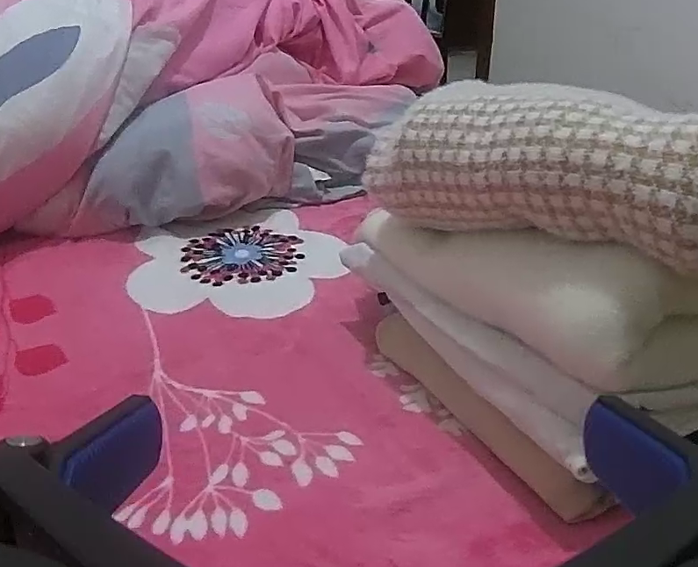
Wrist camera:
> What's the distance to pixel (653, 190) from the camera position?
Approx. 27 centimetres.
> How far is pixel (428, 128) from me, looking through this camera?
Approx. 40 centimetres.
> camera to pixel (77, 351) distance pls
Approx. 53 centimetres.
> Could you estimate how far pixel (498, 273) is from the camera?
Approx. 36 centimetres.
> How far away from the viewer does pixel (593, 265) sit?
Approx. 31 centimetres.
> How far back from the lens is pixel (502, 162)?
Approx. 34 centimetres.
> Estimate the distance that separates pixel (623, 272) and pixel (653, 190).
Approx. 5 centimetres.
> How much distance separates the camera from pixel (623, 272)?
Approx. 30 centimetres.
